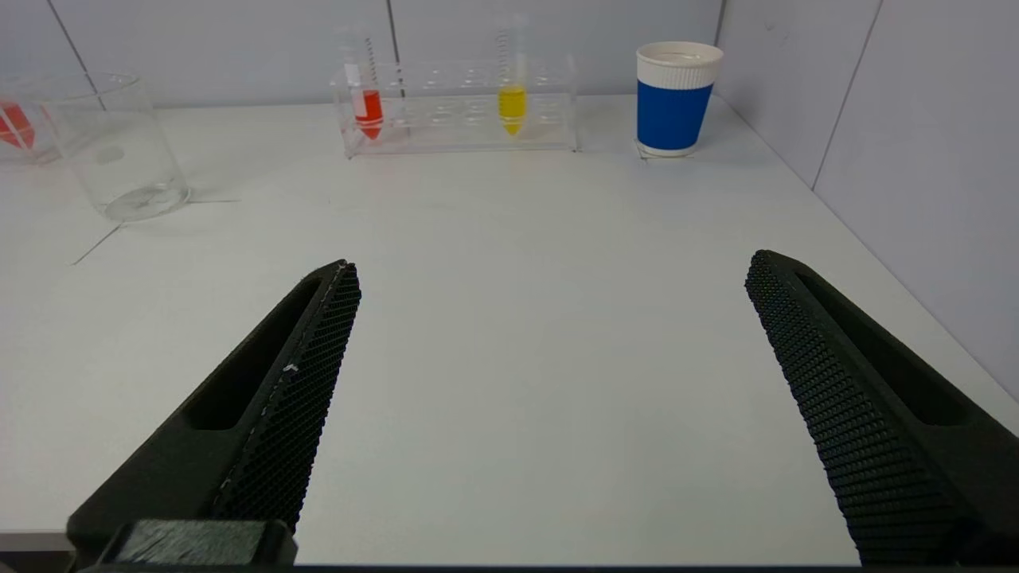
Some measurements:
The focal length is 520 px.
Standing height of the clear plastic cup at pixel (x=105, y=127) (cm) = 10.4
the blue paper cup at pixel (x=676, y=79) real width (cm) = 6.2
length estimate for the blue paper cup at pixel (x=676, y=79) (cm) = 10.7
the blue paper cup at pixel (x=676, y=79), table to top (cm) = 9.0
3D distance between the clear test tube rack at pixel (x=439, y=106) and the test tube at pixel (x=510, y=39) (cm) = 12.0
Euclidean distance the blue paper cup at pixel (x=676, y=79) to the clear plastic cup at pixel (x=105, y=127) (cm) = 46.2
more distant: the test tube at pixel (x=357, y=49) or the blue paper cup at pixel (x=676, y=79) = test tube
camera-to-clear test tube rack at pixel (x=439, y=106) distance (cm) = 63.8
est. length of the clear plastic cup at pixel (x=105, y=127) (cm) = 13.1
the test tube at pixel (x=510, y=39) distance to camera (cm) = 63.6
